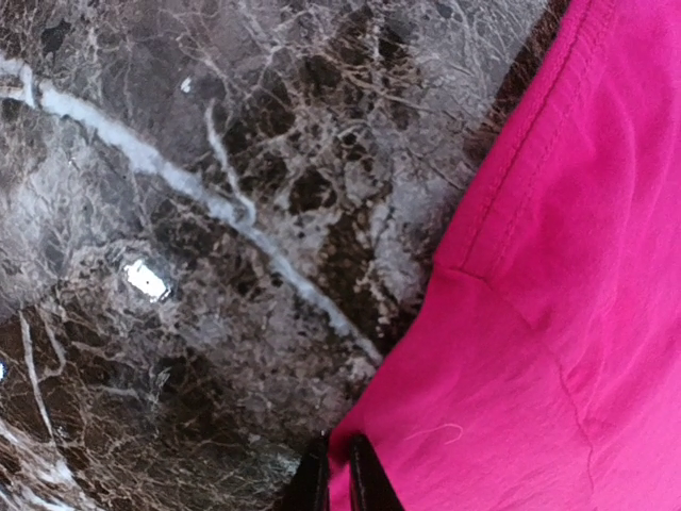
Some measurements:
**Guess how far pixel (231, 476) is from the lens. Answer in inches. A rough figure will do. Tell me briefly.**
In this image, the depth of pixel (231, 476) is roughly 4 inches.

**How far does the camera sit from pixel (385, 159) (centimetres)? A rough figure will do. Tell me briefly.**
The depth of pixel (385, 159) is 8 centimetres.

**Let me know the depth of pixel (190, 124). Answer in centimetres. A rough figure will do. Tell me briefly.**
Relative to the camera, pixel (190, 124) sits at a depth of 7 centimetres.

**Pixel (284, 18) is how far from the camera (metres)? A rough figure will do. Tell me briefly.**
The estimated depth of pixel (284, 18) from the camera is 0.07 metres.

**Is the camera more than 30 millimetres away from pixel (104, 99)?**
Yes

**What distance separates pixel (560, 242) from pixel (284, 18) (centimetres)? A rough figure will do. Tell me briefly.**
The distance from pixel (560, 242) to pixel (284, 18) is 8 centimetres.

